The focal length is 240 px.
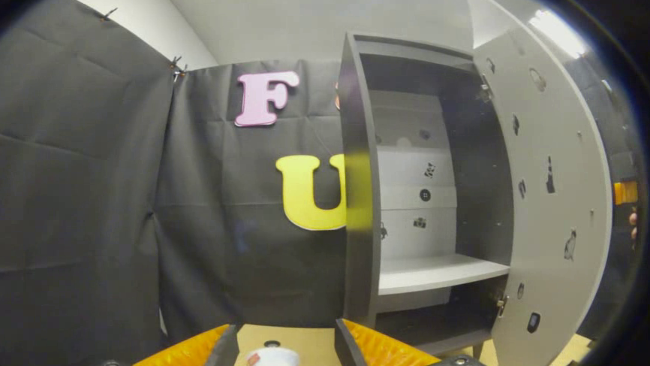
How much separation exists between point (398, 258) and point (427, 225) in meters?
0.16

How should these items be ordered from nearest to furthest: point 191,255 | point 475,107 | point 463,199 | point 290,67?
point 475,107 < point 463,199 < point 191,255 < point 290,67

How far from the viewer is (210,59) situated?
229.7cm

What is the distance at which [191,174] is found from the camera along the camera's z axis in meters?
0.89

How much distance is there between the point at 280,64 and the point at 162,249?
45.26 inches

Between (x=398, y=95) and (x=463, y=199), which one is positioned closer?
(x=463, y=199)

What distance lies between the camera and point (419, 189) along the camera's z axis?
2.482ft

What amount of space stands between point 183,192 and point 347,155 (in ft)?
2.22

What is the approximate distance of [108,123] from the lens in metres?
0.58

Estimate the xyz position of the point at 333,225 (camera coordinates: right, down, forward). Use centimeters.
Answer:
(3.5, 17.9, 89.4)

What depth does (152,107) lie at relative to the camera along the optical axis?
2.758 ft

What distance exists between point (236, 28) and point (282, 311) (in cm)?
284.2

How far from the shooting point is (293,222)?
35.38 inches

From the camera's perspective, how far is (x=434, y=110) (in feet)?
2.68

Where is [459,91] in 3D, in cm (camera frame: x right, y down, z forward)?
(45.7, -34.9, 65.5)

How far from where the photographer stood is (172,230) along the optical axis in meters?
0.82

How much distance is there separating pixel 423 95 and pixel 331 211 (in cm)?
63.0

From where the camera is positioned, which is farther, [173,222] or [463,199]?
[173,222]

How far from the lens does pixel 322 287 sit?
0.86 meters

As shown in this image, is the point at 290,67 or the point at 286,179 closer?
the point at 286,179

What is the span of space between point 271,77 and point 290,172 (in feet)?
1.86

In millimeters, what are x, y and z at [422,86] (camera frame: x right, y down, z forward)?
(352, -385, 738)

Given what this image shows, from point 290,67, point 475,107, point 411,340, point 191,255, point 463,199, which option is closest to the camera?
point 411,340
